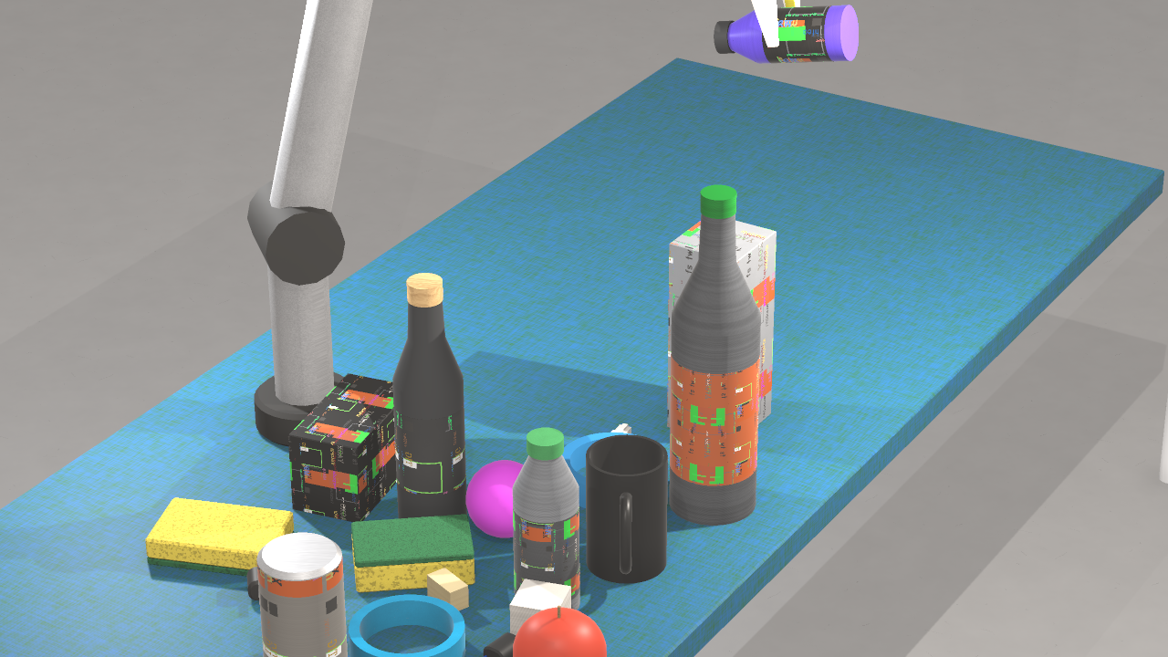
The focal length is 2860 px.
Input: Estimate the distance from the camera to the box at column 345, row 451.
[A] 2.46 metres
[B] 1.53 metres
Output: [A]
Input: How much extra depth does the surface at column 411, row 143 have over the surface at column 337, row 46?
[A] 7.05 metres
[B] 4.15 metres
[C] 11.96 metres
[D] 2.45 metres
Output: [D]
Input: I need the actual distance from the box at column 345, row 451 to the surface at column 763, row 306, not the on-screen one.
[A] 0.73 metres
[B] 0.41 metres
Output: [B]
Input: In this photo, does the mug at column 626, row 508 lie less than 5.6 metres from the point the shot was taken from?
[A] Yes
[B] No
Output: [A]
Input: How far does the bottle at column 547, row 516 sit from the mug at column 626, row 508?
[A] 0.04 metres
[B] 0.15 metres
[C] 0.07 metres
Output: [C]
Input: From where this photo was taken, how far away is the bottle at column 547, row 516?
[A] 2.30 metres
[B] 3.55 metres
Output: [A]
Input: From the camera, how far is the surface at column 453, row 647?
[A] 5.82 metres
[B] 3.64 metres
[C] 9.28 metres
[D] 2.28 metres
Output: [D]
